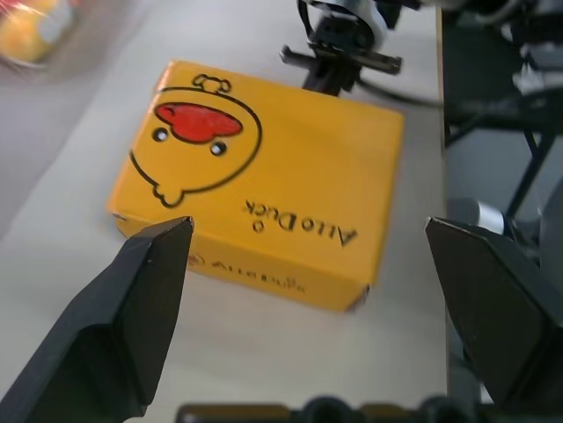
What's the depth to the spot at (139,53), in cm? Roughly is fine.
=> about 39 cm
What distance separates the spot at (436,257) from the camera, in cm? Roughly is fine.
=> about 10 cm
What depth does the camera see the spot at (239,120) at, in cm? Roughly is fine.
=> about 27 cm
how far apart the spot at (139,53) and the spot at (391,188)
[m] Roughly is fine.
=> about 0.32 m
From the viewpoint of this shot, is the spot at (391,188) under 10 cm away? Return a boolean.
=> false
